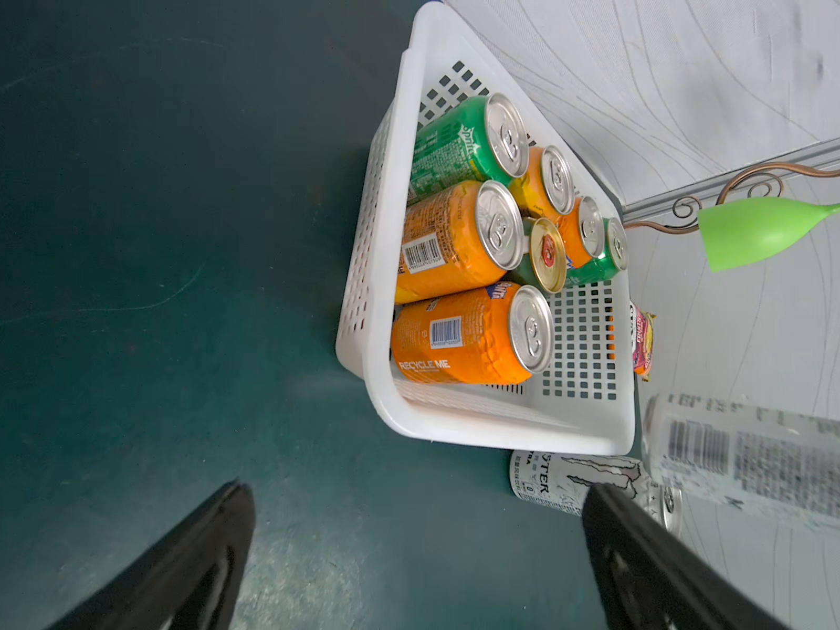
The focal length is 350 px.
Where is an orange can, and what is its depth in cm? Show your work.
Position in the image: (472, 337)
Edges: (472, 290), (472, 384)
Span in the image = 384 − 290 = 94 px
Actual span ≈ 6.0 cm
Distance = focal length × actual span / span in the image = 350 × 6.0 / 94 = 22.3 cm
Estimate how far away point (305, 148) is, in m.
0.268
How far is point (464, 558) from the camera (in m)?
0.325
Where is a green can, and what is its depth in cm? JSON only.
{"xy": [472, 145], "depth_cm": 22.7}
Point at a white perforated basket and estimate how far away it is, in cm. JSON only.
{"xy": [569, 412], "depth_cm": 39.5}
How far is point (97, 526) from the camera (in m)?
0.167
